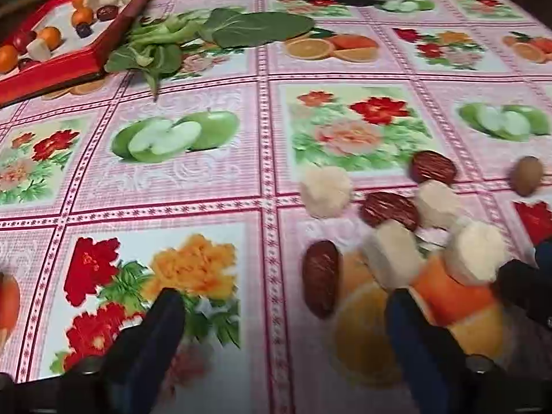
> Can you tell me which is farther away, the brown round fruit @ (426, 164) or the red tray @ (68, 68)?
red tray
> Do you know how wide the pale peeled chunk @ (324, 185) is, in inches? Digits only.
0.8
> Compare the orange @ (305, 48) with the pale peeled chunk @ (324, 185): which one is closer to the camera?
pale peeled chunk
